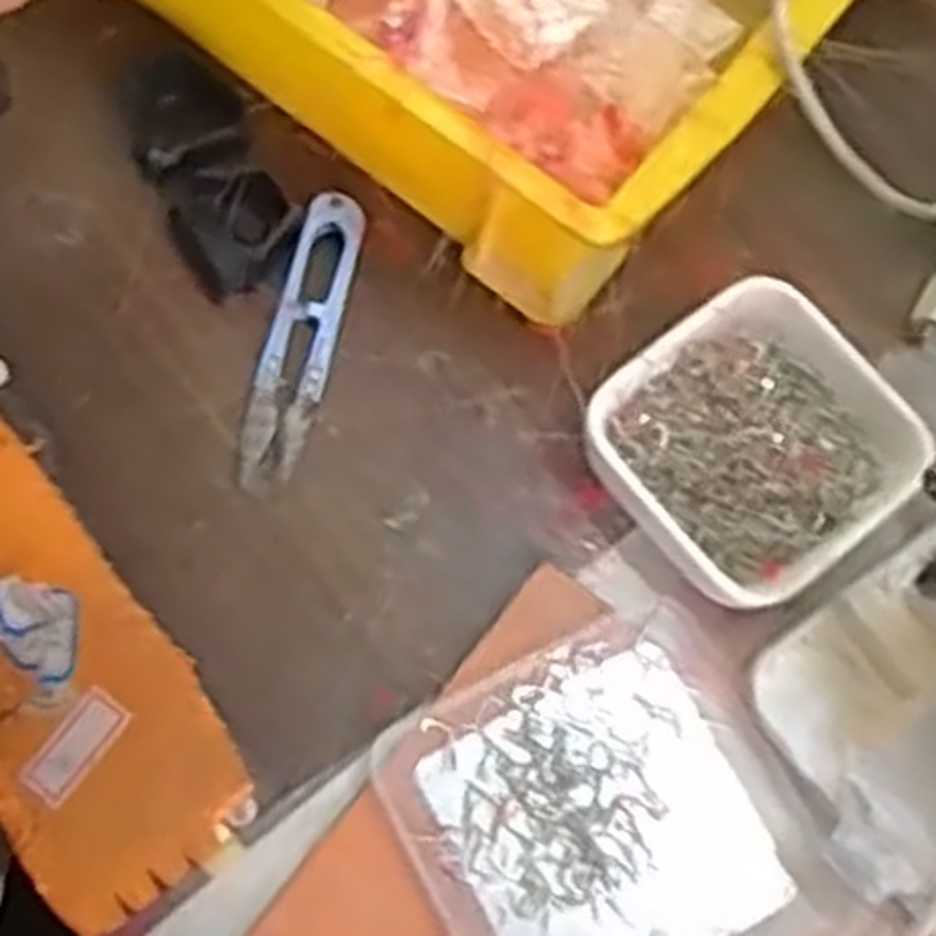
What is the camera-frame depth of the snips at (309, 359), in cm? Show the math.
Opposite edges: (345, 194), (254, 491)
Physical span across the view ≈ 10.0 cm
Span in the image = √((345 − 254)² + (491 − 194)²) = 311 px
Focal length ≈ 1360 px
Distance from the camera = focal length × physical span ÷ span in the image = 1360 × 10.0 ÷ 311 = 43.7 cm
